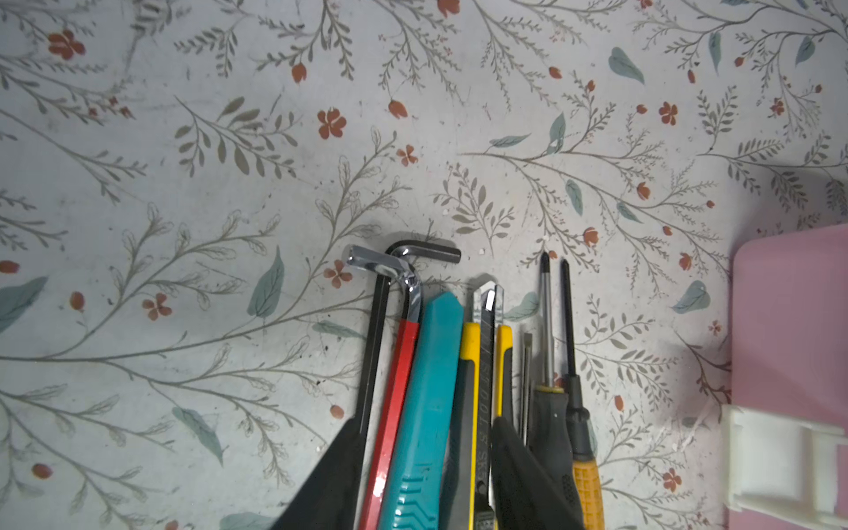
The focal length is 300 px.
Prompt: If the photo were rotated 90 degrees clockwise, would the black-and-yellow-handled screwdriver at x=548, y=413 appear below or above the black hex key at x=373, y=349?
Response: below

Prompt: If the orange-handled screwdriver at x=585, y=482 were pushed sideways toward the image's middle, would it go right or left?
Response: left

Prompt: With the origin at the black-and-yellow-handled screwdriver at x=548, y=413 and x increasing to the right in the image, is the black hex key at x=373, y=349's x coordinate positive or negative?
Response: negative

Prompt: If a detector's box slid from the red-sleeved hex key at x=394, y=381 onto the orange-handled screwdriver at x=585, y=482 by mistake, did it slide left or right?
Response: right

